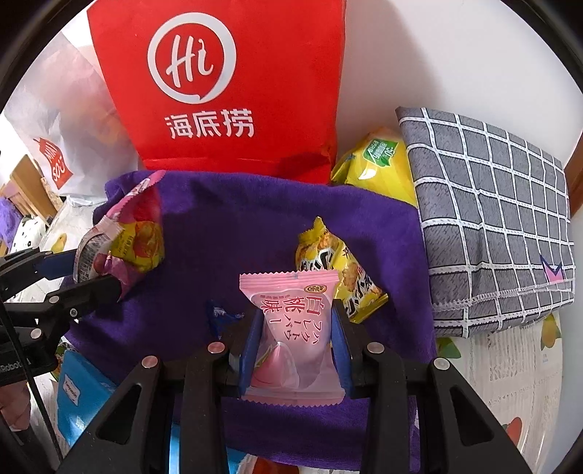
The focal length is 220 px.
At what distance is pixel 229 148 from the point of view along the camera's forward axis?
0.18m

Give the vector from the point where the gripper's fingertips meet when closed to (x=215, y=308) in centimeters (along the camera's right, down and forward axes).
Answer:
(-5.6, 0.5, 1.4)

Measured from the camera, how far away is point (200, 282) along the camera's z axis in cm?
17.9

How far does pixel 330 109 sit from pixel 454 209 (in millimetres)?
131

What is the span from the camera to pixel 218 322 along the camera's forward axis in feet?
0.45

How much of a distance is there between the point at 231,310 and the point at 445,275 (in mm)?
169

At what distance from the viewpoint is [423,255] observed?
0.15m

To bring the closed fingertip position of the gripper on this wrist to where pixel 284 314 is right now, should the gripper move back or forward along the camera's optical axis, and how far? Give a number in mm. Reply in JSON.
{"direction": "back", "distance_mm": 24}

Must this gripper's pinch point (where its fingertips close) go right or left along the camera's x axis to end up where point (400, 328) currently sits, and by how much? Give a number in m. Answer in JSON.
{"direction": "right", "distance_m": 0.073}

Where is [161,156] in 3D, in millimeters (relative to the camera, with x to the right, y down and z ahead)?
(-150, -103, 205)

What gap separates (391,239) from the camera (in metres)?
0.17

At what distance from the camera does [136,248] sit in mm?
148

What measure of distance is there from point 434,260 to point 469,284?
0.122 feet

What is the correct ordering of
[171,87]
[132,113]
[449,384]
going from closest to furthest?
[449,384], [171,87], [132,113]

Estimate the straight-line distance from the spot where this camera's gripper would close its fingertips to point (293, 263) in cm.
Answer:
6.2

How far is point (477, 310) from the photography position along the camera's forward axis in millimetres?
131

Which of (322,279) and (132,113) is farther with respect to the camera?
(132,113)

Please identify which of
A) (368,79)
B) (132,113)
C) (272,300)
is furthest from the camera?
(368,79)

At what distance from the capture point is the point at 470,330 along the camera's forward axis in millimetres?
126

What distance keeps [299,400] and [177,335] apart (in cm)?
11.9

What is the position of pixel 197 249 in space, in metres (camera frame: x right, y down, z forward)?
(-0.092, 0.001, 0.196)

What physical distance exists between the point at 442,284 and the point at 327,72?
0.570 ft

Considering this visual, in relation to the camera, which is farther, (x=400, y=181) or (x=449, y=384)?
(x=400, y=181)

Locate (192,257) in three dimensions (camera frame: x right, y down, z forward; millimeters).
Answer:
(-95, 8, 192)

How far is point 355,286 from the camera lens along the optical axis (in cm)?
14.3

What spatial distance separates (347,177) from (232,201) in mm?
117

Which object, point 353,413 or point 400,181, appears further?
point 400,181
